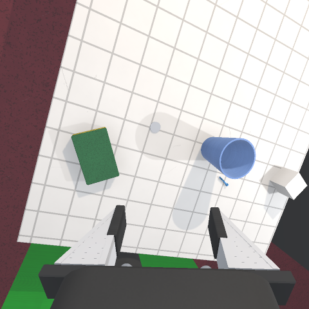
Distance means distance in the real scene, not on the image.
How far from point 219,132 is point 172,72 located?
0.557 ft

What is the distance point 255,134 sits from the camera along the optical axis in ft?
1.73

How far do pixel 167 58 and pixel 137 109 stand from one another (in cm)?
11.7

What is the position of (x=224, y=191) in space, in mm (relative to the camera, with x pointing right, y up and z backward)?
(176, -92, -540)

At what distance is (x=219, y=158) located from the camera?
1.310 feet

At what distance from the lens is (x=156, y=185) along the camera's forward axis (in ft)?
1.61

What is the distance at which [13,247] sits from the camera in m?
1.21

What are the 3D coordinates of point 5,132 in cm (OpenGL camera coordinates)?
(-70.4, 10.6, -108.1)

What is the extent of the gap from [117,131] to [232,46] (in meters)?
0.30

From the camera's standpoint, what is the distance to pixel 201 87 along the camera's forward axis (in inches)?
18.35

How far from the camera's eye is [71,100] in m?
0.41

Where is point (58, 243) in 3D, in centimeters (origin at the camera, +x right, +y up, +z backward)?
(-19.6, -18.3, -46.3)

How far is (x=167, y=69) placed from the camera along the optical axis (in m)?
0.44

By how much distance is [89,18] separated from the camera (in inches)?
15.31

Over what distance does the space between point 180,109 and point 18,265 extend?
1.30 metres

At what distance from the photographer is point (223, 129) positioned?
501 millimetres

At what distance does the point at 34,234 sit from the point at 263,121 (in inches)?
22.12
